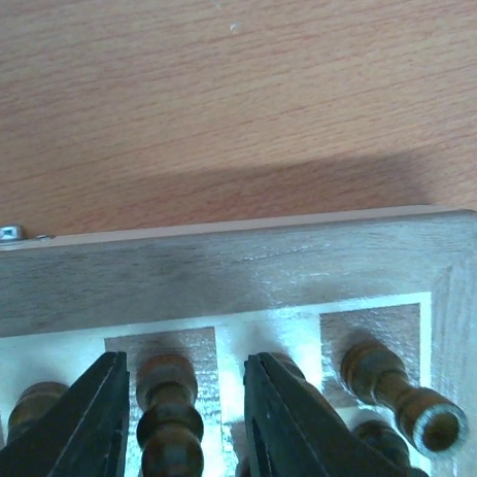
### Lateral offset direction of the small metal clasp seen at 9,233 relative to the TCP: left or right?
Left.

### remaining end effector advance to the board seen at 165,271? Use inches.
1 in.

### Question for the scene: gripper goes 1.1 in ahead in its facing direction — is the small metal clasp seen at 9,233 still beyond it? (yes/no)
Yes.

